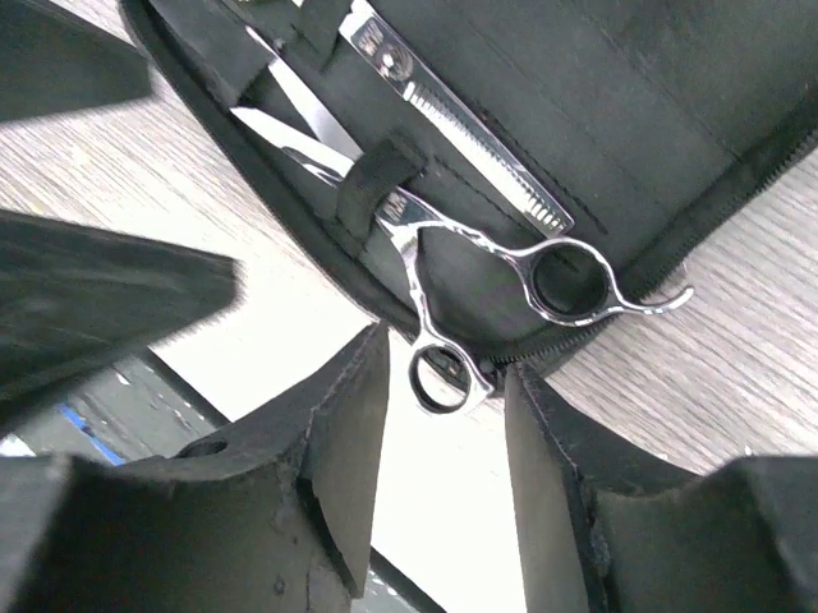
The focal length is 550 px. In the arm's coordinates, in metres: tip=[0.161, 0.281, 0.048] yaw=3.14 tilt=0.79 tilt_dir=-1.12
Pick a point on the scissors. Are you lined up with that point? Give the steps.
Scissors: pixel (408, 216)
Spot straight below the gripper: (476, 346)
Gap right in the picture ≈ -0.021 m
Gap up in the picture ≈ 0.041 m
Picture right, in the arm's axes = (cos(yaw), sin(yaw)) = (cos(3.14), sin(3.14)) = (-1.000, 0.002)
Picture up, in the arm's axes = (-sin(yaw), cos(yaw)) = (-0.002, -1.000)
Move = gap right · picture right + gap up · picture up = -0.021 · (-1.000, 0.002) + 0.041 · (-0.002, -1.000) = (0.021, -0.041) m
Goal = tip + move = (0.161, 0.281) + (0.021, -0.041) = (0.182, 0.240) m
Distance to move = √(0.021² + (-0.041)²) = 0.046 m
Lined up (within 0.02 m)? 0.046 ≥ 0.02, so no
